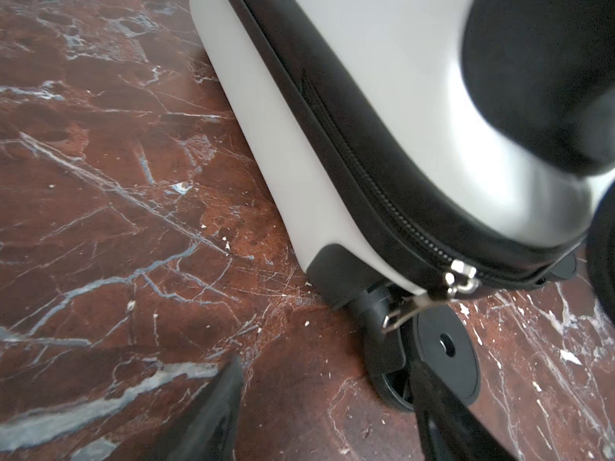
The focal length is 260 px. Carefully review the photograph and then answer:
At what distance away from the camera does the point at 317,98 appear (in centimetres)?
10.4

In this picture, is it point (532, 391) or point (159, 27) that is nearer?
point (532, 391)

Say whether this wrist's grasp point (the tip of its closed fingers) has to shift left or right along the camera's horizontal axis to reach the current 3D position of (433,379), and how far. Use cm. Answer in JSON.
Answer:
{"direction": "right", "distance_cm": 3.3}

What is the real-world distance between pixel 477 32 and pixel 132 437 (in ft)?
0.600

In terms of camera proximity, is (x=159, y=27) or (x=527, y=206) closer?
(x=527, y=206)

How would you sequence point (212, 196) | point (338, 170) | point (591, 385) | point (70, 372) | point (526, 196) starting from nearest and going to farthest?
point (526, 196) → point (338, 170) → point (70, 372) → point (212, 196) → point (591, 385)

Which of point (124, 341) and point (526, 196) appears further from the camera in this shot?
point (124, 341)

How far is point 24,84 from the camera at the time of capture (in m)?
0.190

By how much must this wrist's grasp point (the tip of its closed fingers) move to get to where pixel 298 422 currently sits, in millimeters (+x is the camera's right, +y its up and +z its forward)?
(-11, -47, 48)

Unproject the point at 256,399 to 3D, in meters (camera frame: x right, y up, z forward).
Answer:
(-0.026, -0.084, 0.141)

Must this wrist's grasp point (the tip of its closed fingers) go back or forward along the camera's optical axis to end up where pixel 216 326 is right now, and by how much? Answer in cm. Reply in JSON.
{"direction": "forward", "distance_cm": 5.9}

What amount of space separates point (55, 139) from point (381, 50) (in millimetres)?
208

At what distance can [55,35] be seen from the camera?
0.728 feet

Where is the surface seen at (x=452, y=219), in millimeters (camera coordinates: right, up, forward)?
(42, 3, 71)

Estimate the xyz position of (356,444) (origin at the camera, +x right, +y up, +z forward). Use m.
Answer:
(0.028, -0.113, 0.145)

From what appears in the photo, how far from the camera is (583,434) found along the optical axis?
0.653ft

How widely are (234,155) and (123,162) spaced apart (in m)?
0.075

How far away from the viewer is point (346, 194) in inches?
4.09

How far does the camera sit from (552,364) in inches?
8.93

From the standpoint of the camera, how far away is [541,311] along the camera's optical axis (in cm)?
26.1

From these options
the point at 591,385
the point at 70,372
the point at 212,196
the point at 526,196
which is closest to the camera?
the point at 526,196

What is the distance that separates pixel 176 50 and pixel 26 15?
0.337 ft

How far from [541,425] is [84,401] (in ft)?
0.978

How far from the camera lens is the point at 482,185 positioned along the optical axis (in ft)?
0.213

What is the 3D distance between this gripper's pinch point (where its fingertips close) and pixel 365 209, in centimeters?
6.0

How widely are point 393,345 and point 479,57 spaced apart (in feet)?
0.414

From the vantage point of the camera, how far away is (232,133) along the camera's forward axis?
23.5cm
